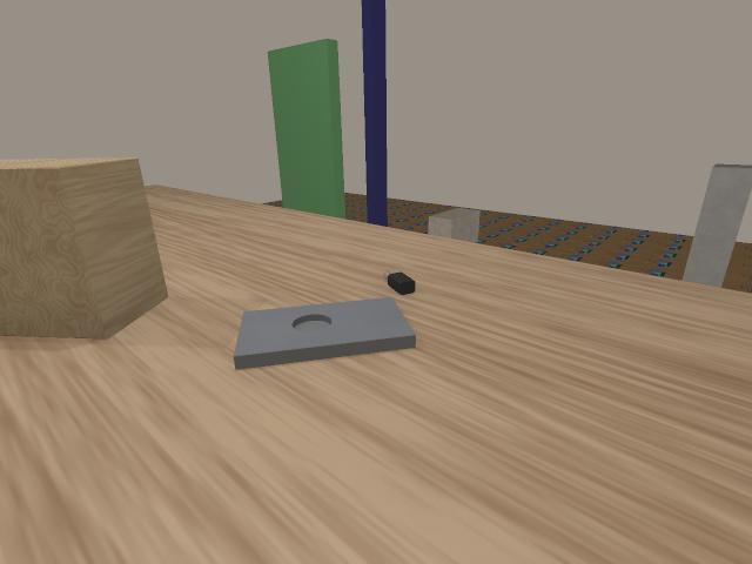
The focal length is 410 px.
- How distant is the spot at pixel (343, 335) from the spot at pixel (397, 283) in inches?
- ~4 inches
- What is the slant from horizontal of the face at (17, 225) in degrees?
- ~90°
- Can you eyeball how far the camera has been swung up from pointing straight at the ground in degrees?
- ~69°
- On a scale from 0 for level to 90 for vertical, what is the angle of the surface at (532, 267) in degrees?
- ~0°
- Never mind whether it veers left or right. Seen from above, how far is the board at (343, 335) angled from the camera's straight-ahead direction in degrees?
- ~79°
